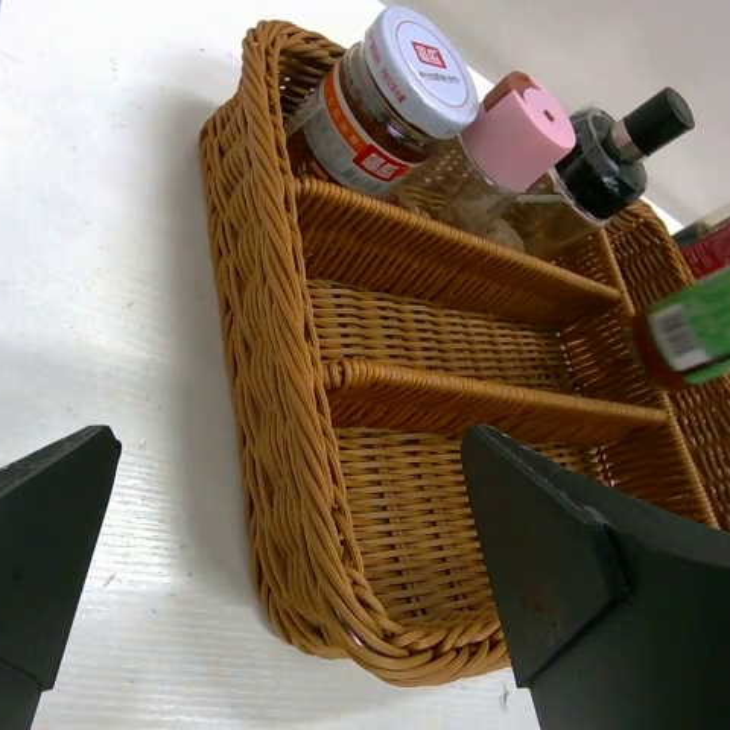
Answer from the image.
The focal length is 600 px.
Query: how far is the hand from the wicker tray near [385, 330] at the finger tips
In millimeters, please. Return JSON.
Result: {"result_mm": 180}
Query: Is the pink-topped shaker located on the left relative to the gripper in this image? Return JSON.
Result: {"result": false}
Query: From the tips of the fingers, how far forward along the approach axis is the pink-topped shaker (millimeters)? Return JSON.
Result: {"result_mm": 174}
